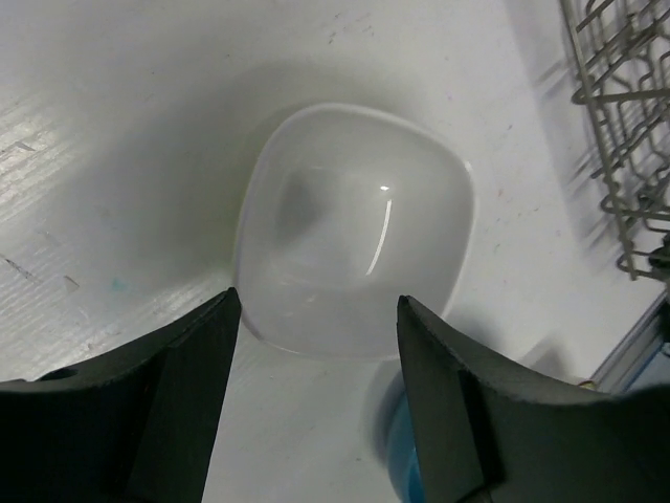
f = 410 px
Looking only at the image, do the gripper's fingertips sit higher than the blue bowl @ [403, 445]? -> Yes
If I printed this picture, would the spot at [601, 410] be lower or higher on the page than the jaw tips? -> Lower
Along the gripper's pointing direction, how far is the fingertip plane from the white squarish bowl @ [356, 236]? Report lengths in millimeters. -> About 64 mm
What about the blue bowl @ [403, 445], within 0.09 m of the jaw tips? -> No
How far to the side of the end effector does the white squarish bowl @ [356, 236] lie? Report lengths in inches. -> Right 0.7 in
